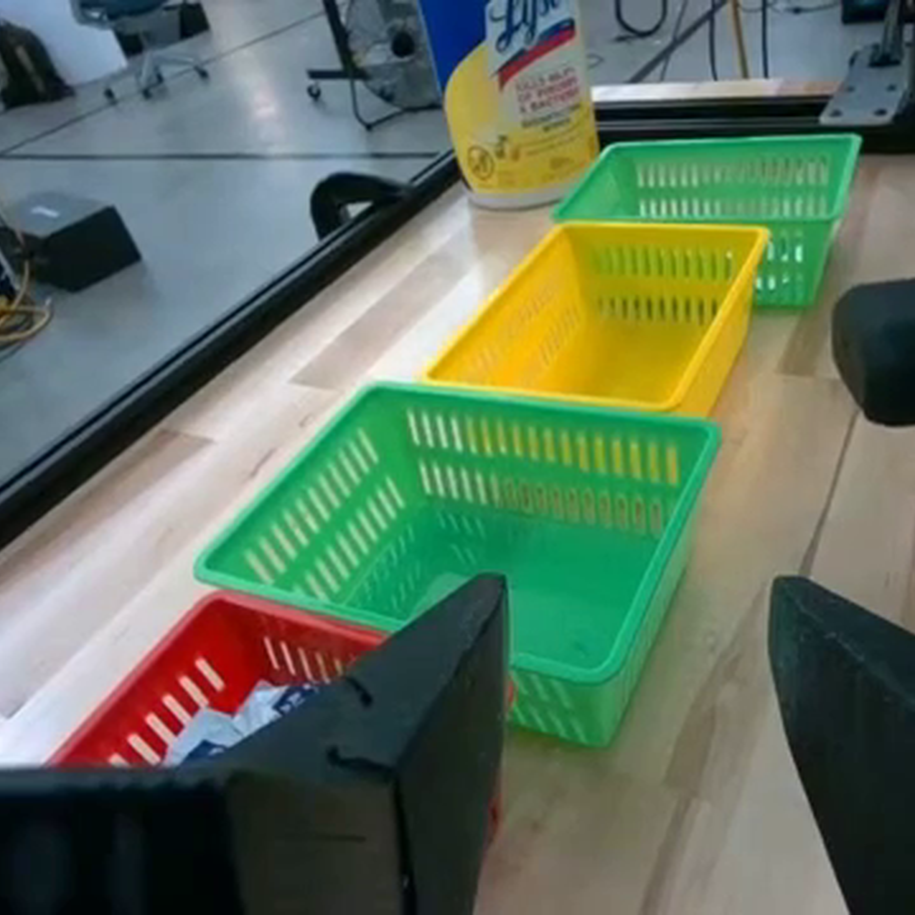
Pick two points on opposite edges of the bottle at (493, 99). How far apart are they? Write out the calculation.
Physical size ≈ 9.9 cm
Endpoints: (445, 110), (584, 80)
Apparent size = √((584 − 445)² + (110 − 80)²) = 142 px
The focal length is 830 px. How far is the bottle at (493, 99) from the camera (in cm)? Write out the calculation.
Distance = focal length × physical size ÷ apparent size = 830 × 9.9 ÷ 142 = 57.9 cm
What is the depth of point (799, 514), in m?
0.324
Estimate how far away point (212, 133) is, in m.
4.065
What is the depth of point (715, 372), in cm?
36.0
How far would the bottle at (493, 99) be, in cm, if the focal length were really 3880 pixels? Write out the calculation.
Distance = focal length × physical size ÷ apparent size = 3880 × 9.9 ÷ 142 = 270.5 cm
